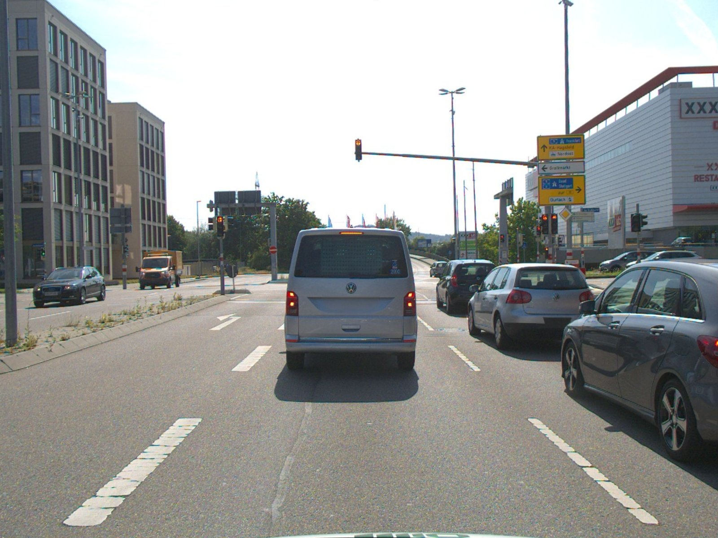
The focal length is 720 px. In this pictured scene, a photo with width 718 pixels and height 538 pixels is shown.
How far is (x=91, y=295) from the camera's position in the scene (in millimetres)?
30232

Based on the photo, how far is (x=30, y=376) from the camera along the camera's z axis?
9.76 meters

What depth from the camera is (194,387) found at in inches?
350

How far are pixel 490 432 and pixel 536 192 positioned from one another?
980 inches

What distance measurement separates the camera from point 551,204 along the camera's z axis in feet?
99.8

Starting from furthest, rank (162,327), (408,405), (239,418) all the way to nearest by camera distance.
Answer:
(162,327) > (408,405) > (239,418)

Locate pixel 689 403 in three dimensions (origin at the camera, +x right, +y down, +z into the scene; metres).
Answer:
(2.54, 0.99, 5.53)

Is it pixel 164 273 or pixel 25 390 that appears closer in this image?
pixel 25 390

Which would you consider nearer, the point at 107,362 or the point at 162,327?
the point at 107,362

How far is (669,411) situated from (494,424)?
1.57 m

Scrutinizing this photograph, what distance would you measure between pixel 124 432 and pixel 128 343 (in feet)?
24.4

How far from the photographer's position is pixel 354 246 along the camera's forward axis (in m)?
9.83

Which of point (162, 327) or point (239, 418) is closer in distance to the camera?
point (239, 418)

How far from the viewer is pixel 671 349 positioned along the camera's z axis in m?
5.86

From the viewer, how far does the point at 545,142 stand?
3043 cm

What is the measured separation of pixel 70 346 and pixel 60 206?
6620 centimetres

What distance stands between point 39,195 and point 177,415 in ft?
234

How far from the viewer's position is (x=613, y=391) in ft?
26.5

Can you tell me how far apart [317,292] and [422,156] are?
21.6 metres

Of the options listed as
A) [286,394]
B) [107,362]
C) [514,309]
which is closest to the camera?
[286,394]

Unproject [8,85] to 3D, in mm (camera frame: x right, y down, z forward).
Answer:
(-5661, -2824, 11810)

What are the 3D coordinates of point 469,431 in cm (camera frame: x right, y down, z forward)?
(102, 144, 669)

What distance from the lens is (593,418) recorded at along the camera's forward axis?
7.04 m
